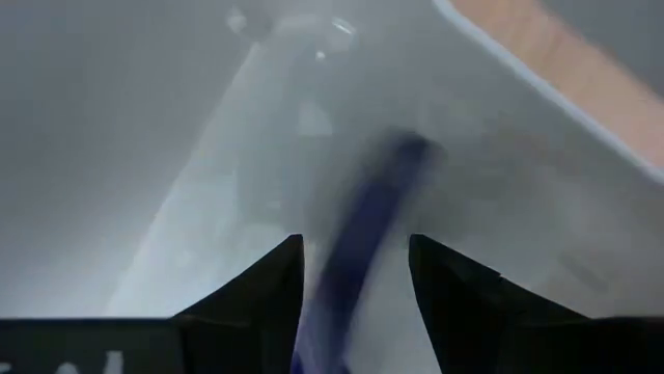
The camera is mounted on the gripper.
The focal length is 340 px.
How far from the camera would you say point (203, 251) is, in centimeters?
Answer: 12.2
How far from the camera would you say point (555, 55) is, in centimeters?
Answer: 9.1
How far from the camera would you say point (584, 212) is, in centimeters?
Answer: 10.2
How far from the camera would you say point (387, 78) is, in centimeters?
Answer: 9.8
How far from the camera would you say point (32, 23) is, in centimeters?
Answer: 10.6
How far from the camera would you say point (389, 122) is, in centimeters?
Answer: 10.1
